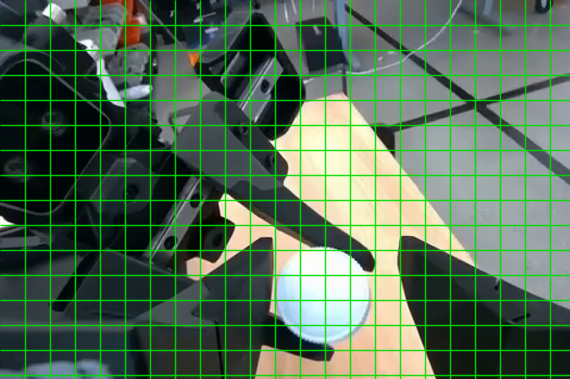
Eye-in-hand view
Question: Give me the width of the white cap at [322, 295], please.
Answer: 1.1 inches.

